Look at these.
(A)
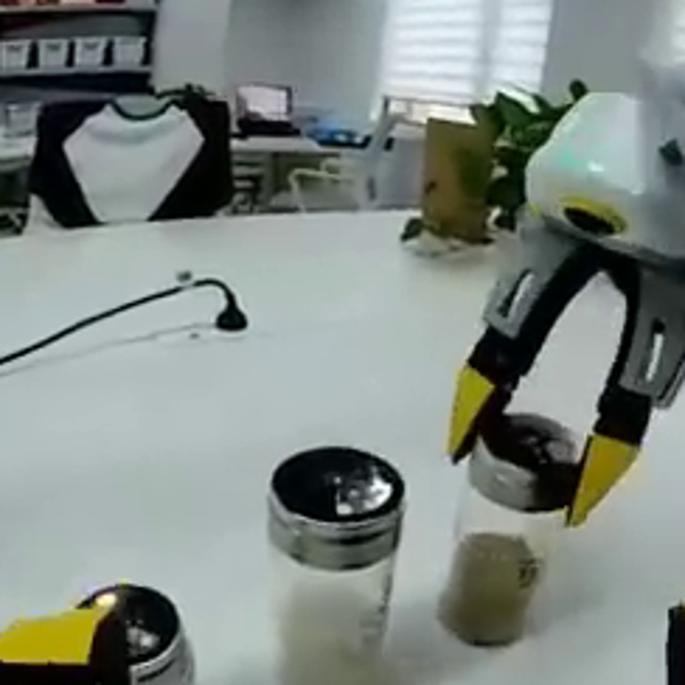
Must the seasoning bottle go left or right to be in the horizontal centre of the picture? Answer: left
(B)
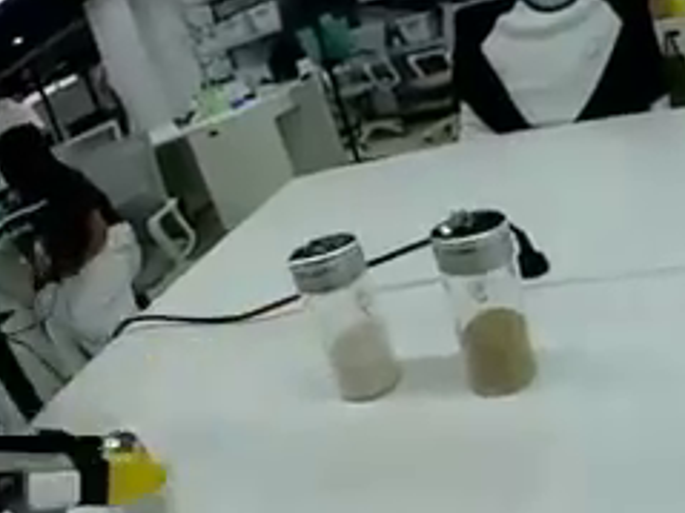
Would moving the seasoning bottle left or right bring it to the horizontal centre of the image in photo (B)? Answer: left
